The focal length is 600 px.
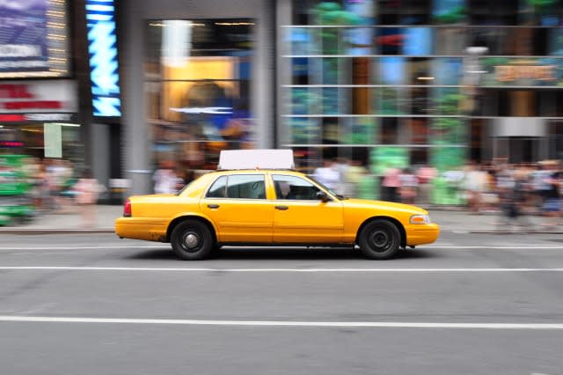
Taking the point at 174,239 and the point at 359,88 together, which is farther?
the point at 359,88

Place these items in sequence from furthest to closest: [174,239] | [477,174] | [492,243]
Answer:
1. [477,174]
2. [492,243]
3. [174,239]

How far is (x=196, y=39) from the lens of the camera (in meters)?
20.5

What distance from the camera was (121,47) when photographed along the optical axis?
20.2 metres

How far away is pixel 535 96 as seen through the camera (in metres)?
19.7

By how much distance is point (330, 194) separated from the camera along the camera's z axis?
9680 mm

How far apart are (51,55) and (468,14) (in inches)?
530

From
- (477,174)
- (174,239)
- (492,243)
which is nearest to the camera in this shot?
(174,239)

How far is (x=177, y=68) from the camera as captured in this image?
20750 mm

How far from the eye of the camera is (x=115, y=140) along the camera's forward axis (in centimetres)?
2114

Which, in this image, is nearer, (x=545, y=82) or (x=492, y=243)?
(x=492, y=243)

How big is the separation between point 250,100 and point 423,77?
583 centimetres

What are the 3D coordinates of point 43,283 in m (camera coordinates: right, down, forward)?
(-3.16, 1.28, 7.93)

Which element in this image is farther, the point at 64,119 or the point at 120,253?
the point at 64,119

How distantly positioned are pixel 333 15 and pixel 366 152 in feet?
14.8

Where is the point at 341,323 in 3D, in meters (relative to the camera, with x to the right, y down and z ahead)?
(0.59, 1.34, 5.89)

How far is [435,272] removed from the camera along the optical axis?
8695mm

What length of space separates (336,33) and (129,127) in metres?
7.66

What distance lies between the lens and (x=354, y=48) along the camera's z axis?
19250mm

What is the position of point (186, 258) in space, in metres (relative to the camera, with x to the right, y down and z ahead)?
(-1.53, 1.15, 9.69)

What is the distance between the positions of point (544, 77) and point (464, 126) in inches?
120

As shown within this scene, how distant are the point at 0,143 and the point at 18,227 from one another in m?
6.45

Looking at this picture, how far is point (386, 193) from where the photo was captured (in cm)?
1811
